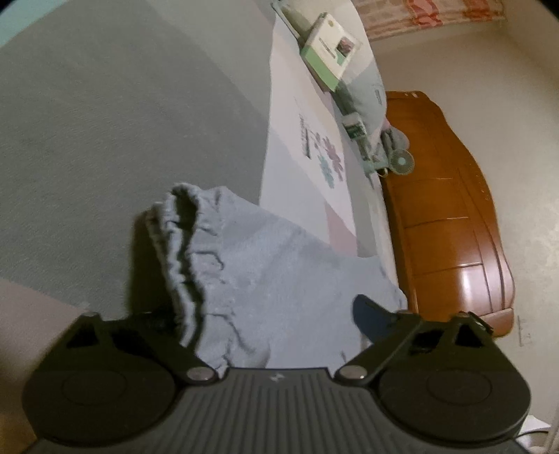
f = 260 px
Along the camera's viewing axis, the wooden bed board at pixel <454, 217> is 113 centimetres out.
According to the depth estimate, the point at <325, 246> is 33 centimetres from the camera.
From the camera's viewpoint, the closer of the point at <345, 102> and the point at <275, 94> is the point at <275, 94>.
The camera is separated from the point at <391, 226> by 125 centimetres.
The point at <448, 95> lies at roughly 151 centimetres from the camera.
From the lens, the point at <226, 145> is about 20 centimetres away.
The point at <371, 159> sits 97 centimetres from the camera.
